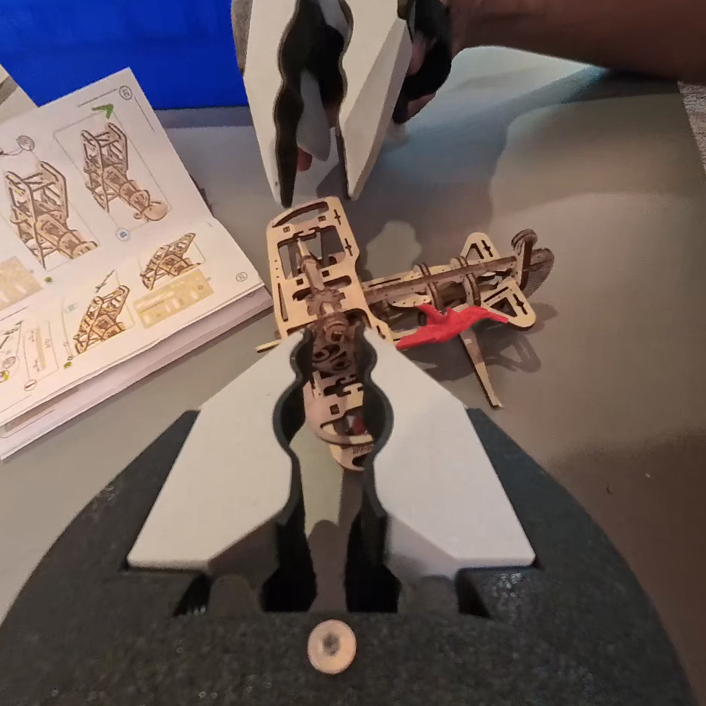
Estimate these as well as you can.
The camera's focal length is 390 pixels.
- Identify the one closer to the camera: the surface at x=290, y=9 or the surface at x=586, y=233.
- the surface at x=290, y=9
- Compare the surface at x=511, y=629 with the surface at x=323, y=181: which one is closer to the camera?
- the surface at x=511, y=629
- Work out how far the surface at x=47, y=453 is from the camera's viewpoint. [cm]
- roughly 19.3 cm
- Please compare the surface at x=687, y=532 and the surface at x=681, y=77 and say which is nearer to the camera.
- the surface at x=687, y=532
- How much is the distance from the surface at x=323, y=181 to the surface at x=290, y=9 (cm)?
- roughly 10.8 cm
